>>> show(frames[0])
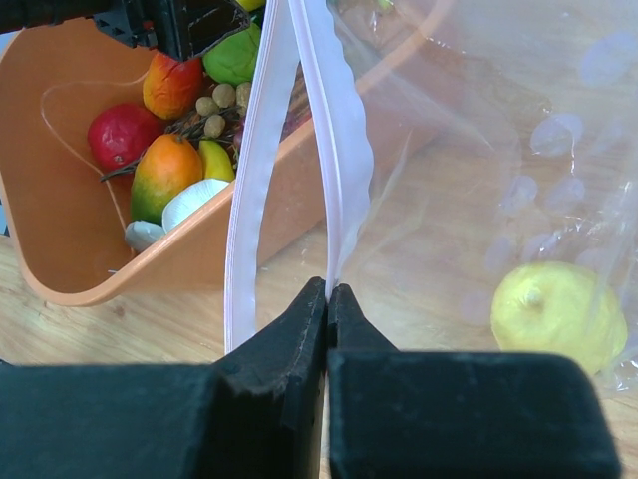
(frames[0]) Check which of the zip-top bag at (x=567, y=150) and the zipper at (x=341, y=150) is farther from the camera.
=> zip-top bag
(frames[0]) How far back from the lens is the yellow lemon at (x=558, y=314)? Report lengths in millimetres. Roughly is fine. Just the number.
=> 292
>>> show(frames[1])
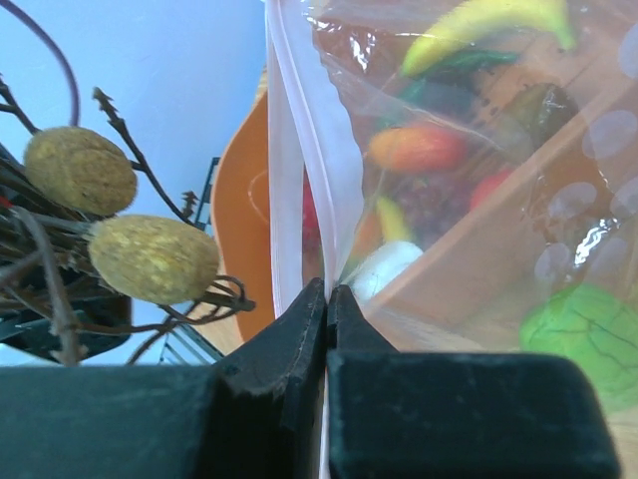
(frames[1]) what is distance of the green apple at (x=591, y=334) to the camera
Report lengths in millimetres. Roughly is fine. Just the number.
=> 276
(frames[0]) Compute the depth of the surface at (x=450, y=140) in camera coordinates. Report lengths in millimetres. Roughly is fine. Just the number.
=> 367
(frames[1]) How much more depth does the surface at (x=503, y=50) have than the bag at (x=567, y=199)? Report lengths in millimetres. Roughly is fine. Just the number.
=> 65
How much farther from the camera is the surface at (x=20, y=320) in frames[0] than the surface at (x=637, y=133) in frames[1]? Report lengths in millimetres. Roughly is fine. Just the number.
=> 292
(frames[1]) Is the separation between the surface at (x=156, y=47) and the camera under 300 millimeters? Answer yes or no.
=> No
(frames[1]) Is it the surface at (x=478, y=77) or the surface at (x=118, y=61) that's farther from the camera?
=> surface at (x=118, y=61)
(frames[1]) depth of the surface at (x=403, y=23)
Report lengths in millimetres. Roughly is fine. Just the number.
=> 390
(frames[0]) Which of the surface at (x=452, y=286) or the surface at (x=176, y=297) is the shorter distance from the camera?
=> surface at (x=452, y=286)
